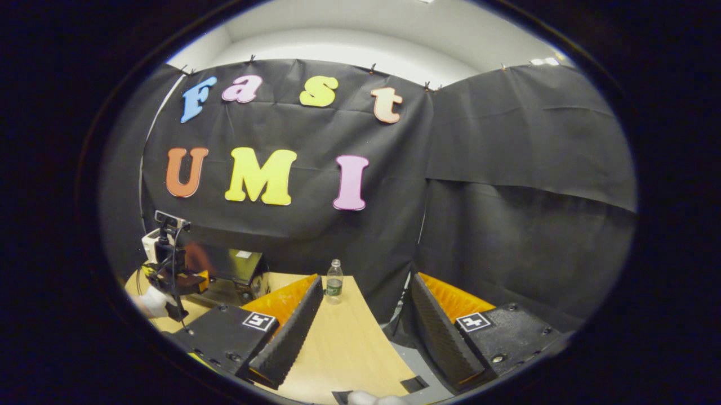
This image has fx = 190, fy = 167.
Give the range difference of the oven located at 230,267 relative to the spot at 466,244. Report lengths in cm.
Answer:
-23.6
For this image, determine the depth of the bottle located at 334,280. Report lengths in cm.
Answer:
58.7
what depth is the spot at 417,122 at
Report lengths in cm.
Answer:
95.7
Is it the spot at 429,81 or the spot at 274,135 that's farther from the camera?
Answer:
spot at 429,81
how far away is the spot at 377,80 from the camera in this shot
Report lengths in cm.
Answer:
91.0
